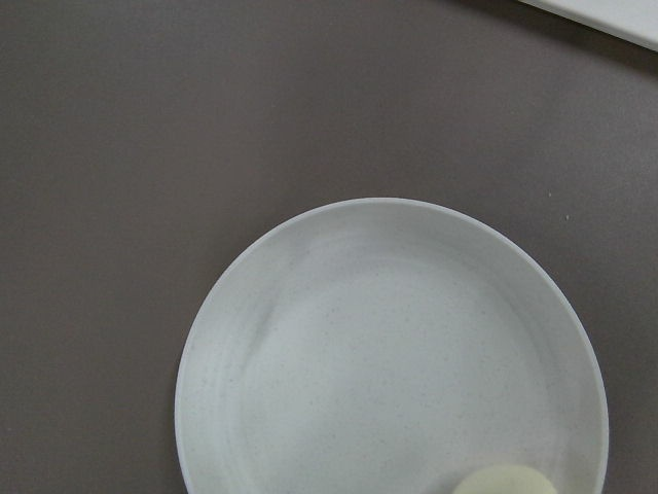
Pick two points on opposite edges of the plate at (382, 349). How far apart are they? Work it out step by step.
Actual size ~ 20.3 cm
Opposite edges: (185, 346), (590, 346)
Apparent size = 590 - 185 = 405 px
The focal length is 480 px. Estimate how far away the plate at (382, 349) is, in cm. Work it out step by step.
Distance from the camera = focal length * actual size / apparent size = 480 * 20.3 / 405 = 24.1 cm
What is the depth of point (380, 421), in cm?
24.2
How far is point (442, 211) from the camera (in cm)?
23.8
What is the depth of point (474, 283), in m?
0.25
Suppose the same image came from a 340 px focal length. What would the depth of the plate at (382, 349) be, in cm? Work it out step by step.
Distance from the camera = focal length * actual size / apparent size = 340 * 20.3 / 405 = 17.0 cm
